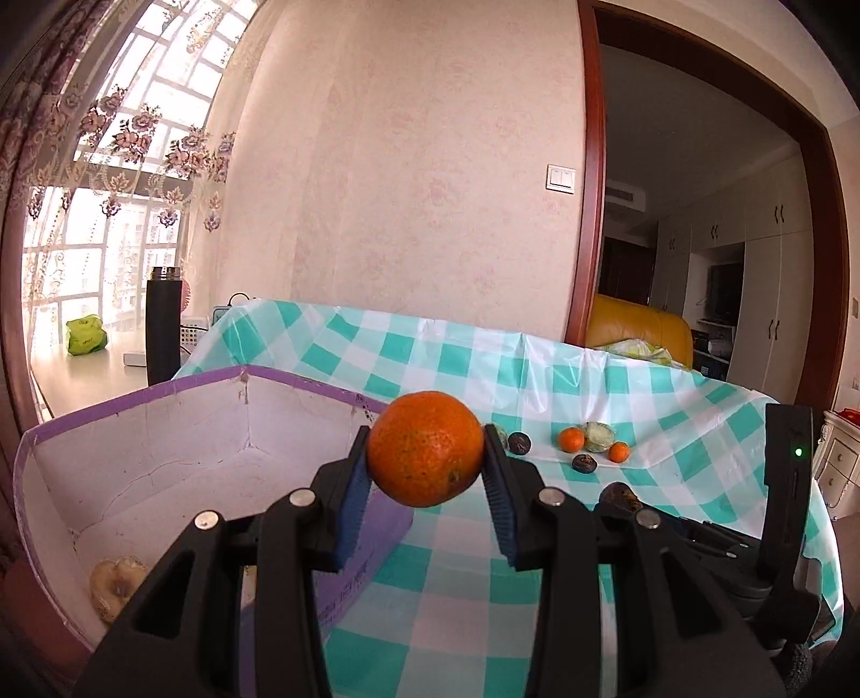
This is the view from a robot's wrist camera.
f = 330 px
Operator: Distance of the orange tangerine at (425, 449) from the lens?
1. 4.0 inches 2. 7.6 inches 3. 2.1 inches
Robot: 1.
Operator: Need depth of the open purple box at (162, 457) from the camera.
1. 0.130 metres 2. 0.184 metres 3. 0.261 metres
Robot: 3.
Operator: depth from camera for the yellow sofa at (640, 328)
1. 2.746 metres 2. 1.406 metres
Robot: 2.
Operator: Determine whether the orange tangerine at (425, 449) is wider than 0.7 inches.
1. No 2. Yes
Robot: 2.
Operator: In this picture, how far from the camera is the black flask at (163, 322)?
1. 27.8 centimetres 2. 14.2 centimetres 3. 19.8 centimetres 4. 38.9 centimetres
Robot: 4.
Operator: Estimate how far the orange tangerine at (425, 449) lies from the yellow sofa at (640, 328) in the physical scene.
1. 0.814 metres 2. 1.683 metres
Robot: 2.
